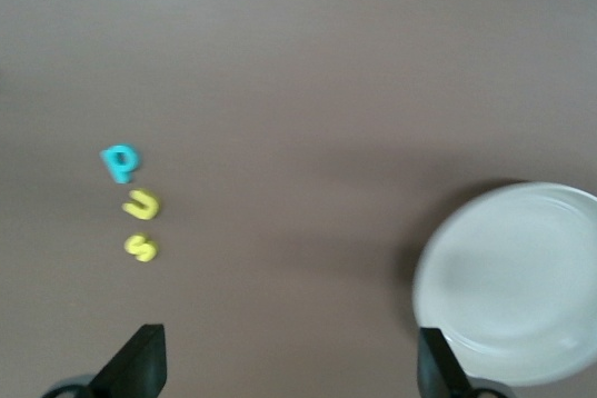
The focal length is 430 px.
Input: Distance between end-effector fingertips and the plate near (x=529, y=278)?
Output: 0.308 m
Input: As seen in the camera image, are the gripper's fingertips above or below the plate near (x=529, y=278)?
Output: below
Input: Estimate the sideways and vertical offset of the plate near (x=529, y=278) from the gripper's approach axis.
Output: right by 0.203 m, down by 0.057 m
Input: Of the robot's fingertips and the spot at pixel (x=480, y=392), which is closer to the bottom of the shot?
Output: the spot at pixel (x=480, y=392)
